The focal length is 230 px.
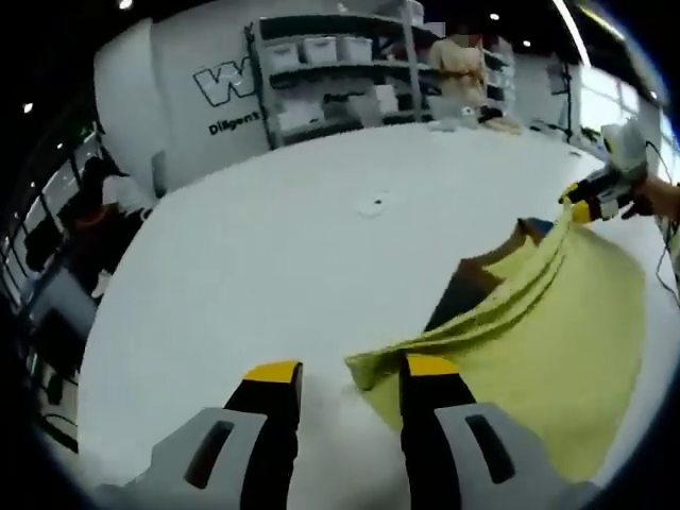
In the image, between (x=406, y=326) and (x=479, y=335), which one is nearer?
(x=479, y=335)

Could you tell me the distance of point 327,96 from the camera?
209.3 centimetres

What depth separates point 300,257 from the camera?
22.6 centimetres

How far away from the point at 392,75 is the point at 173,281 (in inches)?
127.58

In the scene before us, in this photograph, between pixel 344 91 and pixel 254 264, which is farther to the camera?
pixel 344 91

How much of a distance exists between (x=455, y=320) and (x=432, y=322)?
1.8 centimetres

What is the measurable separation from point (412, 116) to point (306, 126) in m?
1.320

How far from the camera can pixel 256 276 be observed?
212 millimetres

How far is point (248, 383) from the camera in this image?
0.078 m

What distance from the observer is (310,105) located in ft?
5.888

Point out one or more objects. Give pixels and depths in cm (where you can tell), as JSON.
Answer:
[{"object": "yellow garment", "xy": [553, 351]}, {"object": "white table", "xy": [266, 255], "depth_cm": 23.8}]

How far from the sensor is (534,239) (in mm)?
190

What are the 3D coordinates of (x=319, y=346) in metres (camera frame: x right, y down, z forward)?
(-0.018, 0.064, 0.147)

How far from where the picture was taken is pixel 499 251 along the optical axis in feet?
0.616

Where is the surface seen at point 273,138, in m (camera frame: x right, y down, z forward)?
(-0.748, -1.222, 2.075)

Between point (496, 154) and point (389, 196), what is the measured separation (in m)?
0.419

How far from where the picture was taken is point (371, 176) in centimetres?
37.3

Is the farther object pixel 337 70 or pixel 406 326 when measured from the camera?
pixel 337 70
